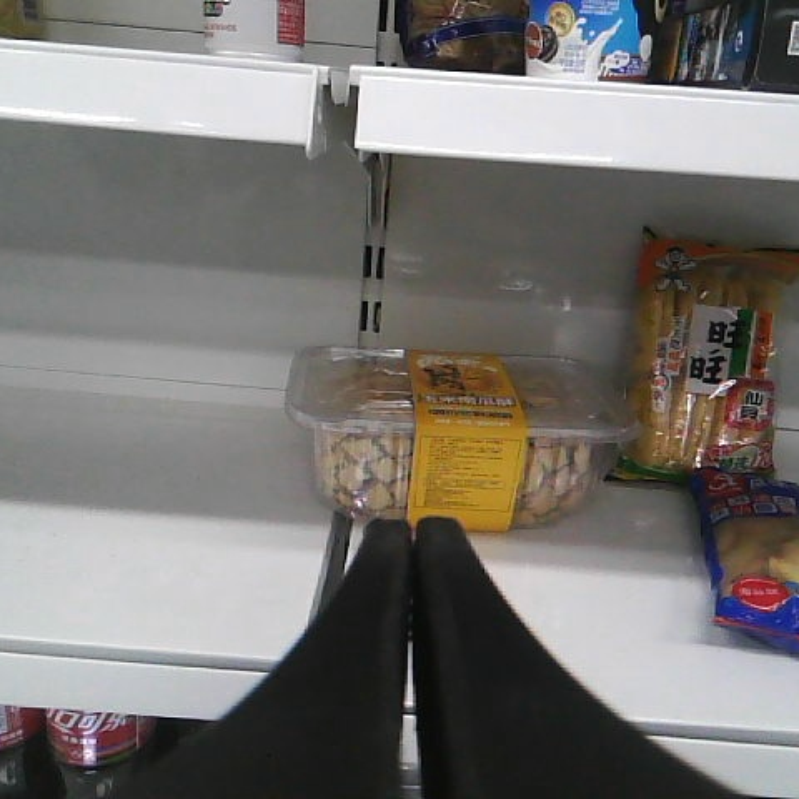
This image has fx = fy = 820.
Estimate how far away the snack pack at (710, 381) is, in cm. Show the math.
True size ~ 17.7 cm
Edges: (701, 467), (725, 246)
Size in pixels = sqrt((725 - 701)**2 + (467 - 246)**2) = 222 px
Depth = focal length * true size / size in pixels = 820 * 17.7 / 222 = 65.4 cm
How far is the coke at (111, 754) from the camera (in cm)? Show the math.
True size ~ 6.4 cm
Edges: (54, 754), (143, 754)
Size in pixels = 143 - 54 = 89 px
Depth = focal length * true size / size in pixels = 820 * 6.4 / 89 = 59.0 cm
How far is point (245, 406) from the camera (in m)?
0.755
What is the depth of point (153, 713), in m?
0.433
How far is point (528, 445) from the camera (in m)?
0.531
